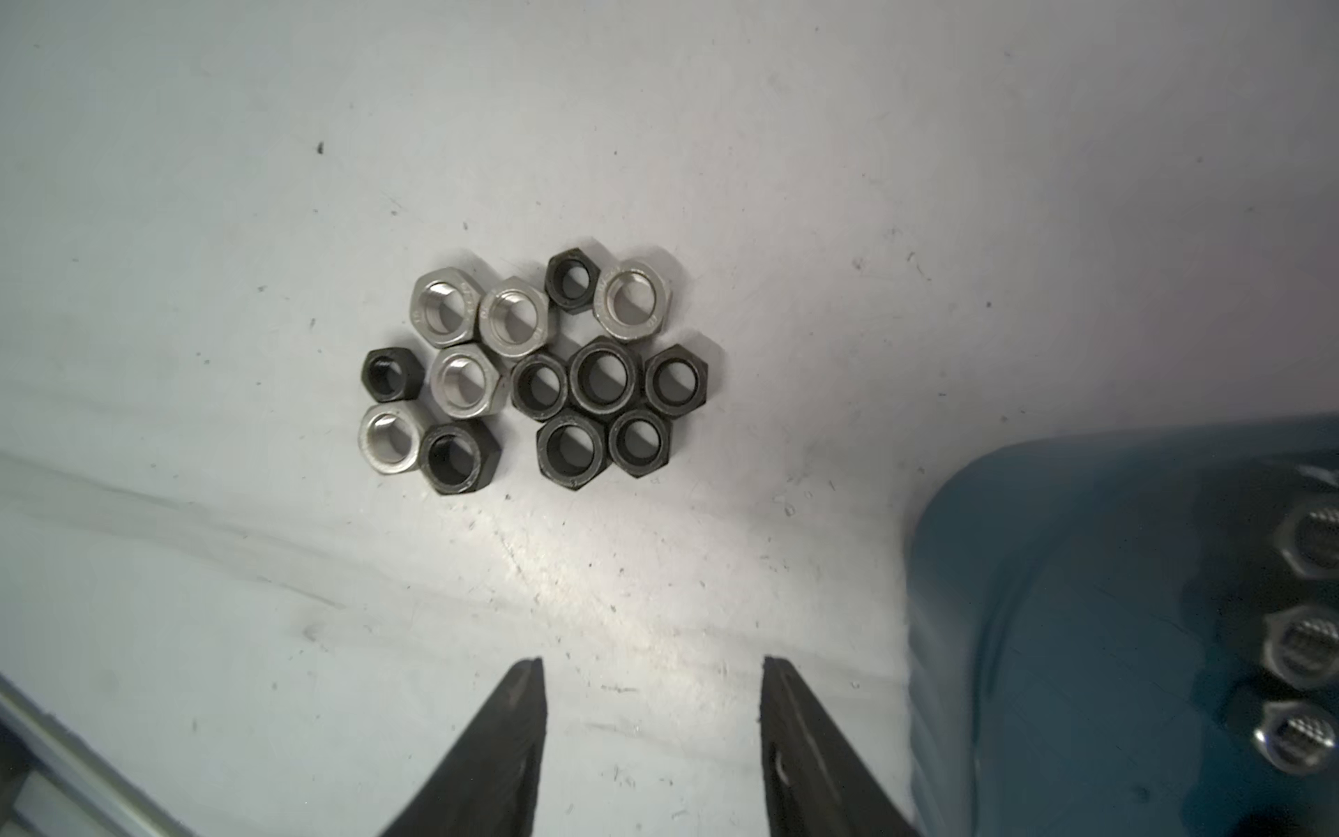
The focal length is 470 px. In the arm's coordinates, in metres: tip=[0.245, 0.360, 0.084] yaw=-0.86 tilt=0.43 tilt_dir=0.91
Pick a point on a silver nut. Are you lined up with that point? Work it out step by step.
Silver nut: pixel (443, 306)
Spot straight below the gripper: (680, 565)
Error right in the picture: about -0.083 m
Error up in the picture: about 0.085 m
Picture right, in the arm's axes = (cos(yaw), sin(yaw)) = (cos(-0.86), sin(-0.86)) = (0.652, -0.758)
Picture up, in the arm's axes = (-sin(yaw), cos(yaw)) = (0.758, 0.652)
Move = error right * picture right + error up * picture up = -0.083 * (0.652, -0.758) + 0.085 * (0.758, 0.652) = (0.010, 0.118) m
Target = tip + move = (0.245, 0.360) + (0.010, 0.118) = (0.255, 0.478) m
Distance to move = sqrt(0.010^2 + 0.118^2) = 0.118 m
Lined up (within 0.02 m)? 0.118 >= 0.02, so no
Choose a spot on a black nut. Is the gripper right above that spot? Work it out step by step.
Black nut: pixel (392, 370)
Spot straight below the gripper: (680, 565)
Error right in the picture: about -0.105 m
Error up in the picture: about 0.064 m
Picture right, in the arm's axes = (cos(yaw), sin(yaw)) = (cos(-0.86), sin(-0.86)) = (0.652, -0.758)
Picture up, in the arm's axes = (-sin(yaw), cos(yaw)) = (0.758, 0.652)
Move = error right * picture right + error up * picture up = -0.105 * (0.652, -0.758) + 0.064 * (0.758, 0.652) = (-0.020, 0.121) m
Target = tip + move = (0.245, 0.360) + (-0.020, 0.121) = (0.225, 0.481) m
Distance to move = sqrt((-0.020)^2 + 0.121^2) = 0.123 m
Lined up (within 0.02 m)? 0.123 >= 0.02, so no
